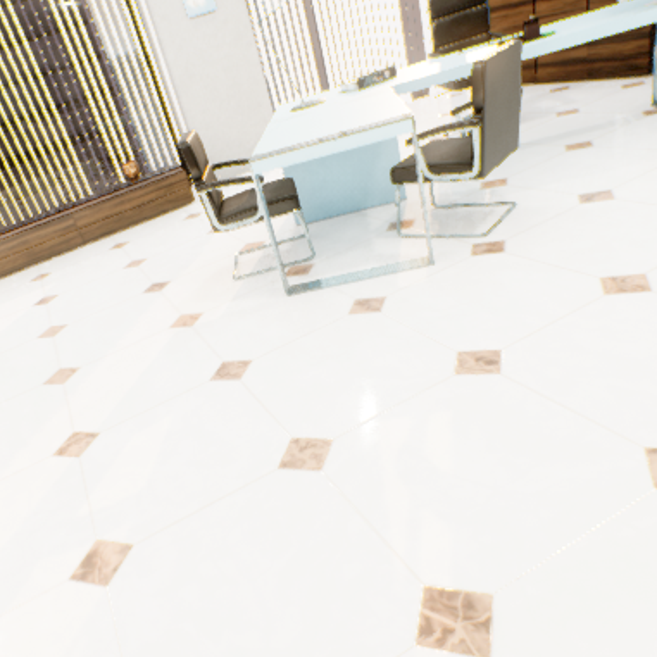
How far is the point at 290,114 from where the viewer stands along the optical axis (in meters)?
3.82

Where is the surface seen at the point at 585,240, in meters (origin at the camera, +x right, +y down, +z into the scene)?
(1.21, -0.41, 2.86)

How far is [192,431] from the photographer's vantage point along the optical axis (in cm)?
214

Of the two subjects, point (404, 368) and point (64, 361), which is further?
point (64, 361)

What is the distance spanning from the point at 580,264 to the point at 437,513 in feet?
5.16

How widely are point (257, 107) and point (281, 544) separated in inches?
220

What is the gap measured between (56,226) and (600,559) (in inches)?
202

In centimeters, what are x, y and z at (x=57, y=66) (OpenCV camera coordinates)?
(-2642, -2538, 5179)

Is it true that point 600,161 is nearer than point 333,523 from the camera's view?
No

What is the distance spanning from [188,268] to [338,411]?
7.36 feet

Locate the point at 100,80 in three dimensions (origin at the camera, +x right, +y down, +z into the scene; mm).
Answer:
(-23039, -24856, 54082)

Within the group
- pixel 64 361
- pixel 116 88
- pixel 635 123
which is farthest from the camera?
pixel 116 88

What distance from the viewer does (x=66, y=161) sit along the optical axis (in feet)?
179

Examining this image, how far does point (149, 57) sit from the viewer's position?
19.2ft

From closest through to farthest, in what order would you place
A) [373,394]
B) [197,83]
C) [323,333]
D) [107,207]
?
[373,394] → [323,333] → [107,207] → [197,83]

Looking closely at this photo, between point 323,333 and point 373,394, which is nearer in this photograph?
point 373,394

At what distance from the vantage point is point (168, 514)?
1.76m

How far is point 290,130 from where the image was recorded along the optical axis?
3.24 metres

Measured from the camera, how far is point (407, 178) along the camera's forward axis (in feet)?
10.5

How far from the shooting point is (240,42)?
5886 millimetres

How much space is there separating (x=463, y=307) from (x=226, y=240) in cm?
228

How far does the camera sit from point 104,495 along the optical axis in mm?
1906

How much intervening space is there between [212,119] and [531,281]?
4.50 metres
